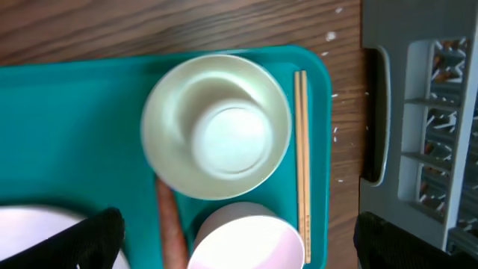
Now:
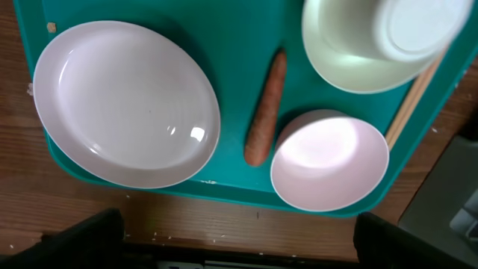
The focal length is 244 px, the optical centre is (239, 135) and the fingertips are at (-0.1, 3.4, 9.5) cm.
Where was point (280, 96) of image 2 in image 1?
[175, 213]
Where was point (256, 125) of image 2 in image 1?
[165, 248]
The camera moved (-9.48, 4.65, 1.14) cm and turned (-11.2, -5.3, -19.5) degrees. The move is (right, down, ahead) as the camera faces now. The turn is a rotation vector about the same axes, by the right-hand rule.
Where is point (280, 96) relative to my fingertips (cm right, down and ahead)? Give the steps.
Same point in image 1: (175, 213)
Lens distortion: small
Corrected for the turn = (175, 213) rotated by (11.2, 5.3, 19.5) degrees = (187, 142)
Parallax in x = 187 − 280 = -93 px
Pixels from centre = 187 − 239 = -52 px
Depth = (focal length × move right − pixels from centre × move ahead) ÷ parallax = (244 × (-9.48) − (-52) × 1.14) ÷ (-93) = (-2313.12 − (-59.28)) ÷ (-93) = -2253.84 ÷ (-93) = 24.2 cm
Right of the camera = (x − centre x) × depth ÷ focal length = (280 − 239) × 24.2 ÷ 244 = 4.1 cm
Down from the camera = (y − centre y) × depth ÷ focal length = (96 − 135) × 24.2 ÷ 244 = -3.9 cm
Offset = (right, down, depth) − fingertips = (4.1, -3.9, 24.2) − (-0.1, 3.4, 9.5) = (4.2, -7.3, 14.7) cm
Between the fingers? no
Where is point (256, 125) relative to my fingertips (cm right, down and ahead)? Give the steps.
Same point in image 1: (165, 248)
Lens distortion: small
Corrected for the turn = (165, 248) rotated by (11.2, 5.3, 19.5) degrees = (169, 169)
Parallax in x = 169 − 256 = -87 px
Pixels from centre = 169 − 239 = -70 px
Depth = (focal length × move right − pixels from centre × move ahead) ÷ parallax = (244 × (-9.48) − (-70) × 1.14) ÷ (-87) = (-2313.12 − (-79.8)) ÷ (-87) = -2233.32 ÷ (-87) = 25.7 cm
Right of the camera = (x − centre x) × depth ÷ focal length = (256 − 239) × 25.7 ÷ 244 = 1.8 cm
Down from the camera = (y − centre y) × depth ÷ focal length = (125 − 135) × 25.7 ÷ 244 = -1.1 cm
Offset = (right, down, depth) − fingertips = (1.8, -1.1, 25.7) − (-0.1, 3.4, 9.5) = (1.9, -4.5, 16.2) cm
Between the fingers? no
